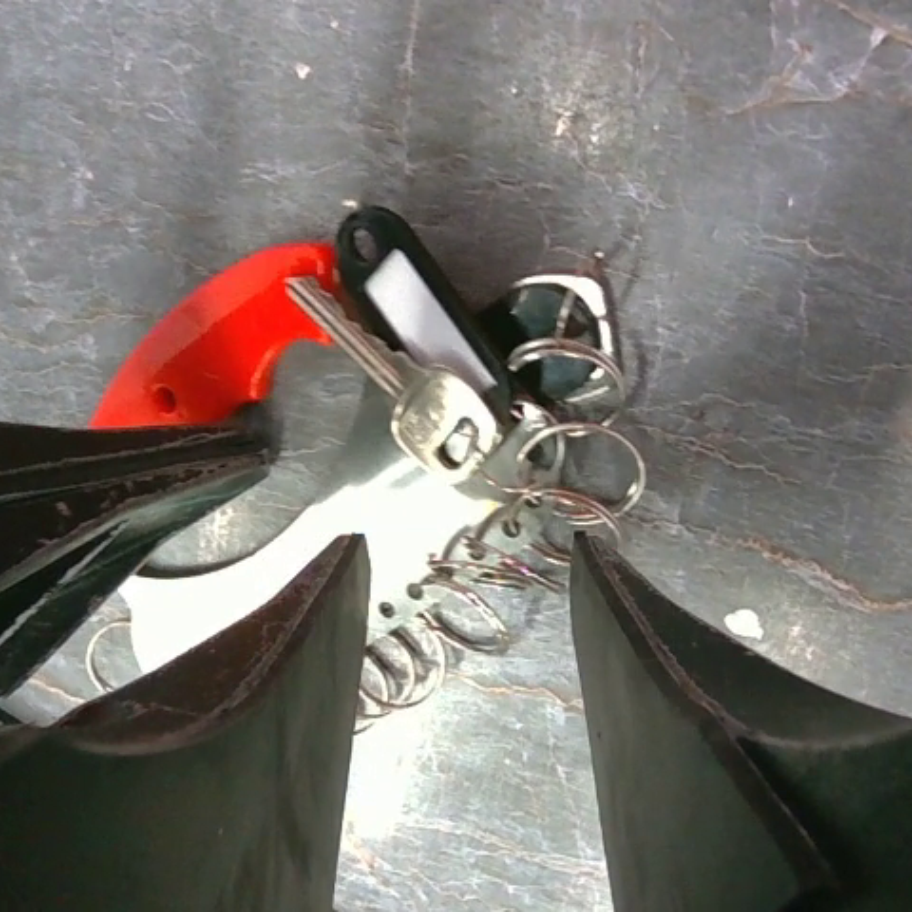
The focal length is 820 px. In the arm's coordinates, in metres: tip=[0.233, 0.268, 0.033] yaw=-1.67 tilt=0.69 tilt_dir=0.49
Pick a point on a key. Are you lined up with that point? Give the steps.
Key: pixel (445, 426)
Spot straight below the gripper: (509, 515)
Error right in the picture ≈ -0.009 m
Error up in the picture ≈ 0.020 m
Picture right, in the arm's axes = (cos(yaw), sin(yaw)) = (cos(-1.67), sin(-1.67)) = (-0.099, -0.995)
Picture up, in the arm's axes = (-sin(yaw), cos(yaw)) = (0.995, -0.099)
Move = error right · picture right + error up · picture up = -0.009 · (-0.099, -0.995) + 0.020 · (0.995, -0.099) = (0.021, 0.007) m
Goal = tip + move = (0.233, 0.268) + (0.021, 0.007) = (0.254, 0.275) m
Length of the move = √(0.021² + 0.007²) = 0.022 m
Lined up (within 0.02 m)? 0.022 ≥ 0.02, so no
